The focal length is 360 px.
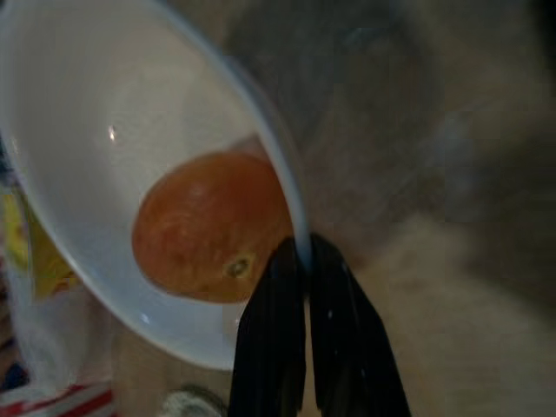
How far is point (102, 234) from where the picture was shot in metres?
0.18

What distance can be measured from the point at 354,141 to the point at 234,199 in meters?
0.10

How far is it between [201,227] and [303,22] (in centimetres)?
14.6

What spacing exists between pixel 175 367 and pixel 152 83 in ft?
1.05

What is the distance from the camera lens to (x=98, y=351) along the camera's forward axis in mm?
453

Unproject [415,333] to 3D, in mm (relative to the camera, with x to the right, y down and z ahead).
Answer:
(74, 69, 194)

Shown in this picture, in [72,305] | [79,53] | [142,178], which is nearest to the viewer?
[79,53]

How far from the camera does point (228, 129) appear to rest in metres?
0.14

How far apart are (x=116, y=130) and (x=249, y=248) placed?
95 millimetres

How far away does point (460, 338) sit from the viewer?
179mm

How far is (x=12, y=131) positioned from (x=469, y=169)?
0.658 feet

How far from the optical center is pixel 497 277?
163mm

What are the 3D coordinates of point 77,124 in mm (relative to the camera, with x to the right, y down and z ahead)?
(-93, -38, 161)

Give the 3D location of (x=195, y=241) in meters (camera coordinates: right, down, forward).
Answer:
(-0.029, 0.011, 0.118)

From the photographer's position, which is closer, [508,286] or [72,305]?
[508,286]

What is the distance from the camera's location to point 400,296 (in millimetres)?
196

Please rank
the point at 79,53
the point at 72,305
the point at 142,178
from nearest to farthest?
the point at 79,53 < the point at 142,178 < the point at 72,305

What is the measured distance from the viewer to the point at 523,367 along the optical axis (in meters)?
0.16

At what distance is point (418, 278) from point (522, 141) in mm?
82

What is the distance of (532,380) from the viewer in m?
0.16

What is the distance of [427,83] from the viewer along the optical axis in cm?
16.6

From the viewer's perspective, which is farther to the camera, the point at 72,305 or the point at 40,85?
the point at 72,305

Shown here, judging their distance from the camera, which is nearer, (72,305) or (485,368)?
(485,368)
